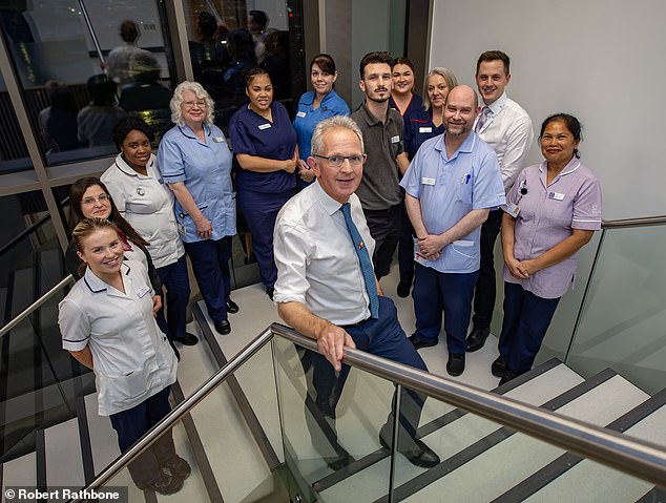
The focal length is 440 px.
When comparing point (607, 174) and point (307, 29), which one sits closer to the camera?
point (607, 174)

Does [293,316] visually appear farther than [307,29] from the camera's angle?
No

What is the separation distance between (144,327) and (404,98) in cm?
256

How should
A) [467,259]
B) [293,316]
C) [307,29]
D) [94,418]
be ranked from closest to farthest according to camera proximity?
1. [293,316]
2. [467,259]
3. [94,418]
4. [307,29]

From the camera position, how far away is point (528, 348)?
9.30 feet

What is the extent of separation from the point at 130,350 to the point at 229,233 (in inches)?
54.3

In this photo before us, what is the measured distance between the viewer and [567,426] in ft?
3.03

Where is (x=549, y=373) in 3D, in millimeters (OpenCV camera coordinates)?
(1481, 832, 2990)

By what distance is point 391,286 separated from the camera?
4039mm

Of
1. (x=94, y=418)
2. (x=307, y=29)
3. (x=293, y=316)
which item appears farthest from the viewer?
(x=307, y=29)

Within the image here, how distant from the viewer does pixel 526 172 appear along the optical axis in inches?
103

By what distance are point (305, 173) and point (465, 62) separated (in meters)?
1.95

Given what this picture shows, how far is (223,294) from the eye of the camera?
11.5 ft

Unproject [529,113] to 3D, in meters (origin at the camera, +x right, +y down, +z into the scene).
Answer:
(1.57, -1.10, 3.49)

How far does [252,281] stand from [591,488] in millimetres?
3109

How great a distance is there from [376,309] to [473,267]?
36.3 inches

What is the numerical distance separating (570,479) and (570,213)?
1431 mm

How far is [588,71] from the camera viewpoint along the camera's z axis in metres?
2.99

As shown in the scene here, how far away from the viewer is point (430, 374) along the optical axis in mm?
1274

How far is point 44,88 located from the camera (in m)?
3.43

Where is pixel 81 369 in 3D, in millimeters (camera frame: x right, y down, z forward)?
(-2075, 970, 3611)

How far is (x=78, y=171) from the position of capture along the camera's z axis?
140 inches
